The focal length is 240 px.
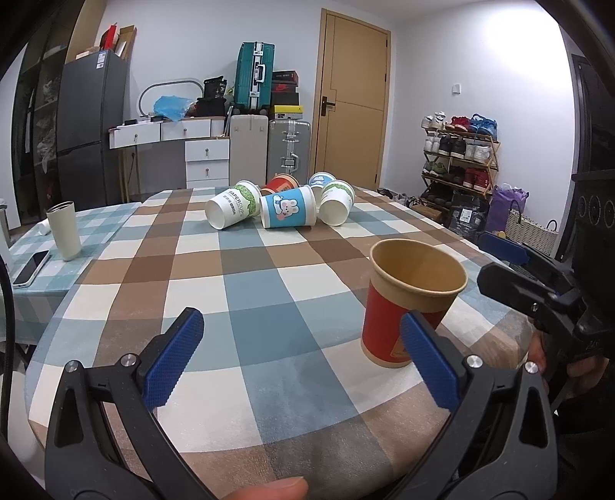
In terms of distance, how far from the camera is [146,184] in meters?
1.856

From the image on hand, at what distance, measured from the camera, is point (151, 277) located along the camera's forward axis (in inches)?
9.48

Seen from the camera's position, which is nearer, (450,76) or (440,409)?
(440,409)

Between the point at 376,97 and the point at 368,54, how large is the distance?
0.602m

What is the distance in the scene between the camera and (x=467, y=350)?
0.169m

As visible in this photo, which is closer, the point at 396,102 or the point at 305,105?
the point at 305,105

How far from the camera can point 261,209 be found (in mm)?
385

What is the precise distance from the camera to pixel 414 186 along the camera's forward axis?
7.970ft

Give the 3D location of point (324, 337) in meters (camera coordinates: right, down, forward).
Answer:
(0.019, 0.082, 0.193)

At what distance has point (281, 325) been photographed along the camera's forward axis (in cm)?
20.1

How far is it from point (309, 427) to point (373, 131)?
9.868 ft

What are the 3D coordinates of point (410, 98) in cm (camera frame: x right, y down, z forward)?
(128.8, -171.1, 222.1)

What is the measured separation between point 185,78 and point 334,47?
1.656 metres

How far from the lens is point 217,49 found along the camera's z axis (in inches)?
62.67

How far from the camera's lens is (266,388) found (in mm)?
142

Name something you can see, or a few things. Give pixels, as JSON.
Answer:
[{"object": "cream tumbler", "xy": [63, 231]}, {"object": "phone", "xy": [31, 267]}]

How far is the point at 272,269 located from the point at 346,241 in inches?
5.73

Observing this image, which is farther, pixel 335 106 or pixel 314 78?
pixel 335 106
